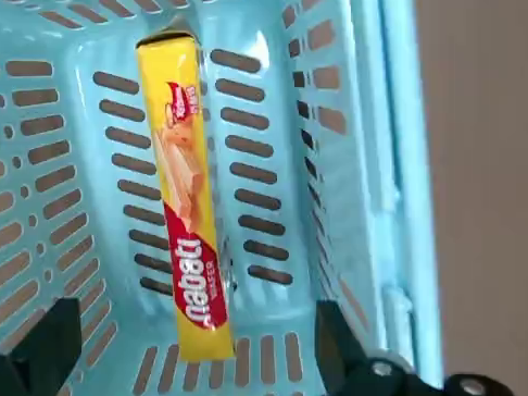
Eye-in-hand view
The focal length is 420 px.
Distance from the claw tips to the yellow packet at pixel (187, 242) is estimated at 3.5 in.
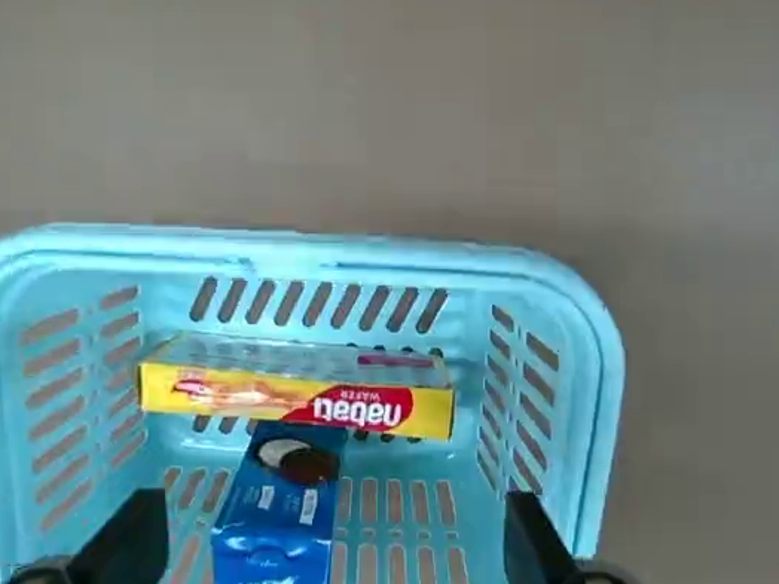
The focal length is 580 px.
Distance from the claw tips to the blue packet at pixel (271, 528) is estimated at 6.3 in.
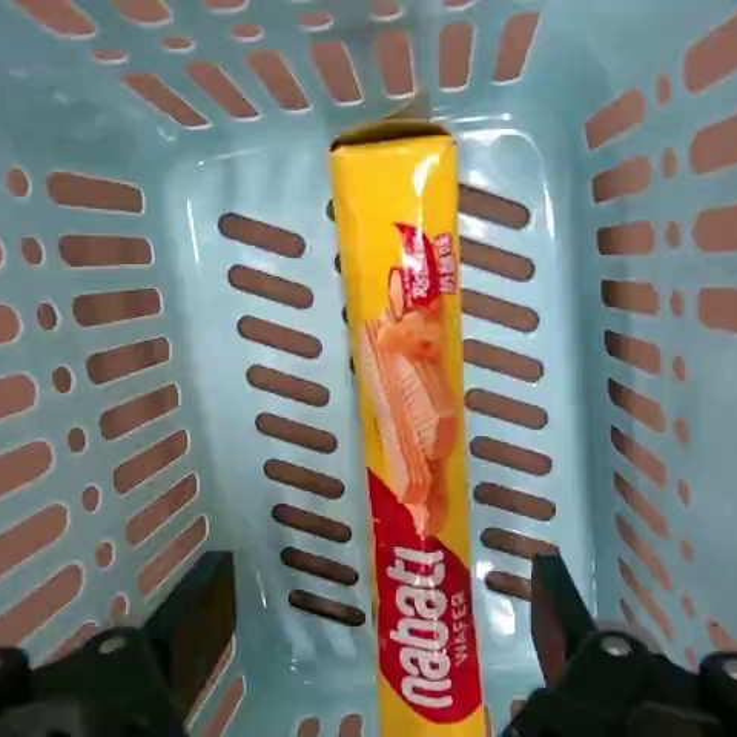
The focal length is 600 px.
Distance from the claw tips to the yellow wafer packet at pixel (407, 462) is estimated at 1.1 in.
